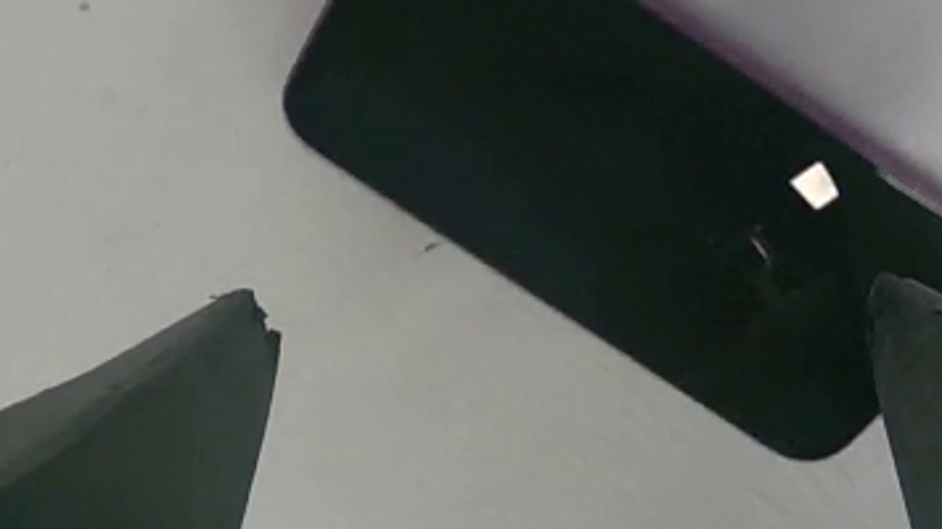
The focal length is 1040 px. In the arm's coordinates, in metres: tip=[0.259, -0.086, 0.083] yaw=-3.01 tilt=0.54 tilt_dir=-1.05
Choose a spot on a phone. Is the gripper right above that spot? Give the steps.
Phone: pixel (514, 96)
Where the gripper would land: (649, 147)
Error right in the image ≈ -0.028 m
Error up in the image ≈ 0.010 m
Image right, in the arm's axes = (cos(yaw), sin(yaw)) = (cos(-3.01), sin(-3.01)) = (-0.991, -0.131)
Image up, in the arm's axes = (-sin(yaw), cos(yaw)) = (0.131, -0.991)
Move = error right × image right + error up × image up = -0.028 × (-0.991, -0.131) + 0.010 × (0.131, -0.991) = (0.029, -0.006) m
Goal = tip + move = (0.259, -0.086) + (0.029, -0.006) = (0.288, -0.092) m
Length of the move = √(0.029² + (-0.006)²) = 0.030 m
Lined up (within 0.02 m)? 0.030 ≥ 0.02, so no
